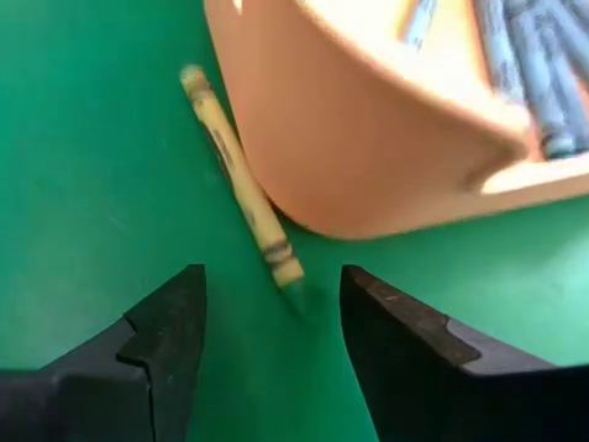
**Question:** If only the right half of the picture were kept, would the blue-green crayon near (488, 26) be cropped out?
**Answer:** No.

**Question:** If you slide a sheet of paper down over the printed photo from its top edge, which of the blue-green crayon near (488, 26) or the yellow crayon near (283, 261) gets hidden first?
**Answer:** The blue-green crayon.

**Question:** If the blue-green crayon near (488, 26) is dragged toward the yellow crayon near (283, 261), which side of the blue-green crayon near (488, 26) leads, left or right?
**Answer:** Left.

